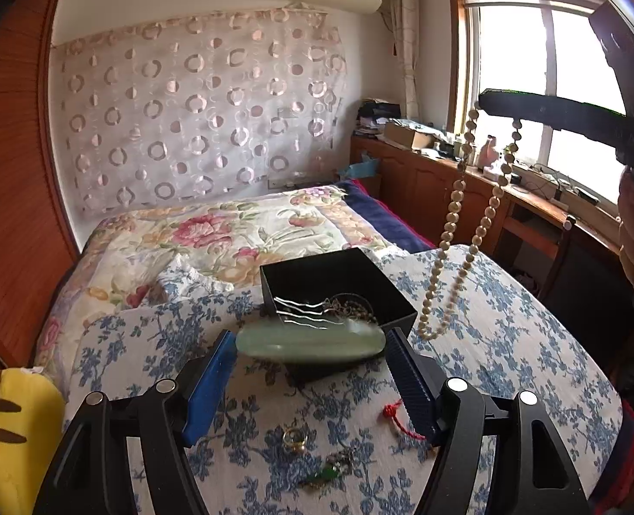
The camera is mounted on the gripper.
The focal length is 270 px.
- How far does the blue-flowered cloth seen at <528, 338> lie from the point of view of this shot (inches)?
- 10.7 in.
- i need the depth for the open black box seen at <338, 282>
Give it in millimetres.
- 337 mm.
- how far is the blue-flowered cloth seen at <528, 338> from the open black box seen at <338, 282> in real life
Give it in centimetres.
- 28.9 cm.
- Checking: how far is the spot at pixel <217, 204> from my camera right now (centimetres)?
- 128.6 cm.
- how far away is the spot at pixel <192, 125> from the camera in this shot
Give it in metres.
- 1.606 m.
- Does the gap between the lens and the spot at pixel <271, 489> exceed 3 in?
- Yes.
